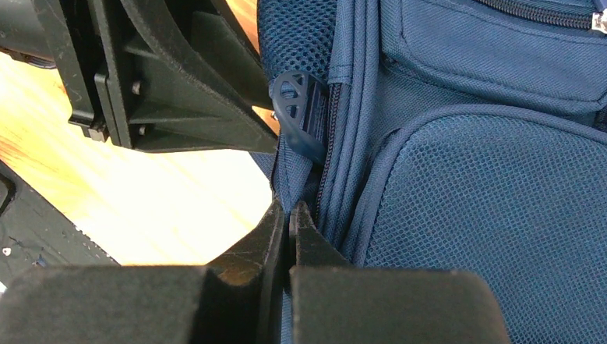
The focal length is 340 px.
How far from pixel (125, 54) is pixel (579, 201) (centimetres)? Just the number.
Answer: 21
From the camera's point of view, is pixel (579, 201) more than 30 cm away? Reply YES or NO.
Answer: NO.
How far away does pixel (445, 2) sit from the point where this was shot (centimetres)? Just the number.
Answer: 16
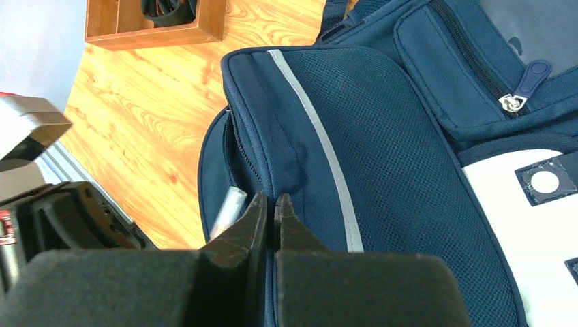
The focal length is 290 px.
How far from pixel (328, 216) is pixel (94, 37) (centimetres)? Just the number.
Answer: 54
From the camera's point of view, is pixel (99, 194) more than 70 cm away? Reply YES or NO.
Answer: NO.
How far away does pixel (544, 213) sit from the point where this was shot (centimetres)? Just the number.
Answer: 19
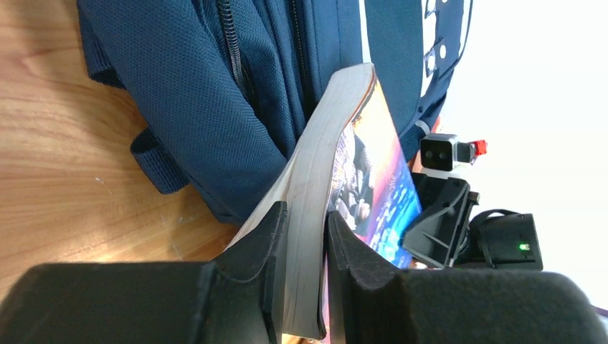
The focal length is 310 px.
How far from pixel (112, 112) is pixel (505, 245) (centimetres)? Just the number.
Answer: 39
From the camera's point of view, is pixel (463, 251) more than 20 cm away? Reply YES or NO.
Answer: YES.
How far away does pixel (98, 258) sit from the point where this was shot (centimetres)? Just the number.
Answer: 14
